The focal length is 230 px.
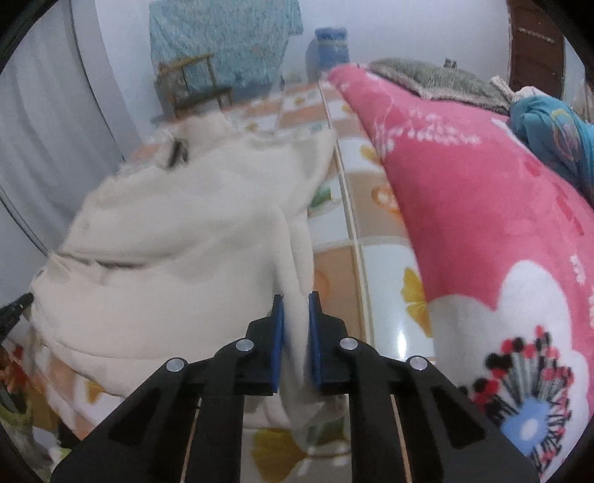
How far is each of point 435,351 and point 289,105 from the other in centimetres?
51.2

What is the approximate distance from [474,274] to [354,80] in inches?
21.26

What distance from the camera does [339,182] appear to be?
0.738ft

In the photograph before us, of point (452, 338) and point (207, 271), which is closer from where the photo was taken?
point (452, 338)

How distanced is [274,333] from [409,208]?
0.164 m

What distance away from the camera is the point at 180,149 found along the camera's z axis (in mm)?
319

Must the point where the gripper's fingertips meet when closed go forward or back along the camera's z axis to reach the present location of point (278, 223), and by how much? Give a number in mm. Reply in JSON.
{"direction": "forward", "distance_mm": 46}

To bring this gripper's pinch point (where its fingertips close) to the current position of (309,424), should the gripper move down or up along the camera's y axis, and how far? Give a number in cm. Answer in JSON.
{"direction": "down", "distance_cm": 5.4}

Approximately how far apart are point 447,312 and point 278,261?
0.122 metres

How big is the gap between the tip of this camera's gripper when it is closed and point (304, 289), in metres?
0.015

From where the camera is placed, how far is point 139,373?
4.52 inches

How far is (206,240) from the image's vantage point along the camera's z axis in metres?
0.192

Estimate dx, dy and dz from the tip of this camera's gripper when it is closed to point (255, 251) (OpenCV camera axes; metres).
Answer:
(-0.029, -0.031, 0.040)

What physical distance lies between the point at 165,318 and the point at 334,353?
136 millimetres

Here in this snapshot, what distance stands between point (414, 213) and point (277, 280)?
0.433 feet

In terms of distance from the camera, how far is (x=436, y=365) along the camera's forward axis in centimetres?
11.0

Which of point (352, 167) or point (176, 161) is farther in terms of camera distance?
point (176, 161)

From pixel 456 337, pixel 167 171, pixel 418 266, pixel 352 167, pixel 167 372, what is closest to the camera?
pixel 167 372

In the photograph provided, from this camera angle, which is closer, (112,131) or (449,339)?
(449,339)

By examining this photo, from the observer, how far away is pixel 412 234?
0.173 m

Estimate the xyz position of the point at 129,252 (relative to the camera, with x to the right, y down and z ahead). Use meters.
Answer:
(-0.176, 0.009, 0.200)

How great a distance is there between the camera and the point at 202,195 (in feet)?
0.787

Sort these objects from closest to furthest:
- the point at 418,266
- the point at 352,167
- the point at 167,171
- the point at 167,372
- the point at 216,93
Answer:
1. the point at 167,372
2. the point at 418,266
3. the point at 352,167
4. the point at 167,171
5. the point at 216,93

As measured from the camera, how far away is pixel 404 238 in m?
0.167

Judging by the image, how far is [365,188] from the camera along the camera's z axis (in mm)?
208

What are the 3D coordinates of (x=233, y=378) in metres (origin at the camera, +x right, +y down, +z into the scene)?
(-0.019, 0.043, 0.062)

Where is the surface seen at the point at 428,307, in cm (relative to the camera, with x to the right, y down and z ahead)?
(9.3, 4.3, 13.4)
